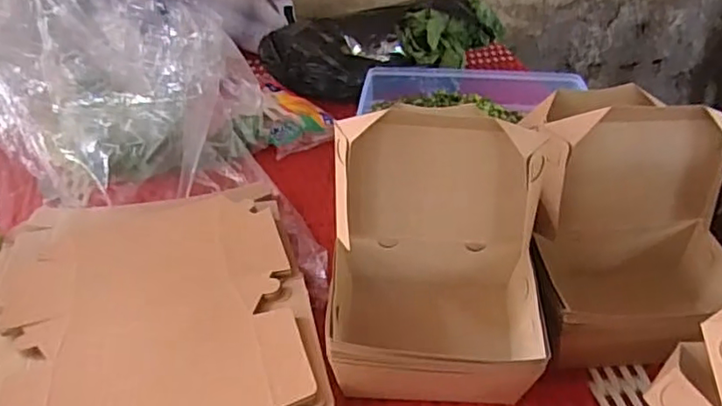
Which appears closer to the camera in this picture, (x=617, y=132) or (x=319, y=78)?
(x=617, y=132)

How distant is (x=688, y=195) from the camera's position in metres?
0.449

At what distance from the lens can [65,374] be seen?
1.375 feet

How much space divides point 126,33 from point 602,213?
1.819 feet

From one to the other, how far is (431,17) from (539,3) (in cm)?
51.5

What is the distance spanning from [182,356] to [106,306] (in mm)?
90

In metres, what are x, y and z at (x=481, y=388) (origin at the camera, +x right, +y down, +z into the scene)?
(0.080, 0.123, 0.395)

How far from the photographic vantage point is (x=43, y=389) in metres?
0.408

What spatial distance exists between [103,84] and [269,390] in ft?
1.368

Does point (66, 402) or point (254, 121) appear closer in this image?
point (66, 402)

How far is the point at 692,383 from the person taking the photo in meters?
0.347

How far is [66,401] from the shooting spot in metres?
0.401

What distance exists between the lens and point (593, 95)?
486 millimetres

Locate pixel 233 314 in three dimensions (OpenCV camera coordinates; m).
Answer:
(-0.099, 0.086, 0.463)

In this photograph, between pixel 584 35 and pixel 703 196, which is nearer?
pixel 703 196

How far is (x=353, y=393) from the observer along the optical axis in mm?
407

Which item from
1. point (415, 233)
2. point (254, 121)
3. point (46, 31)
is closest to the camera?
point (415, 233)

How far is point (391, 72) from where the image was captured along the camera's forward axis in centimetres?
77.2

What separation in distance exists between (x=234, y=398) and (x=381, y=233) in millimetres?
151

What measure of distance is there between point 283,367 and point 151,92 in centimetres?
39.5

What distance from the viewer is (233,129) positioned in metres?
0.697

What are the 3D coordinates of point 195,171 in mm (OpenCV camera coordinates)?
(-181, -35, 657)

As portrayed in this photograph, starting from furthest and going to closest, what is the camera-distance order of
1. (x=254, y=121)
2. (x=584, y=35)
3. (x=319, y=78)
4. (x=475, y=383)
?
(x=584, y=35)
(x=319, y=78)
(x=254, y=121)
(x=475, y=383)
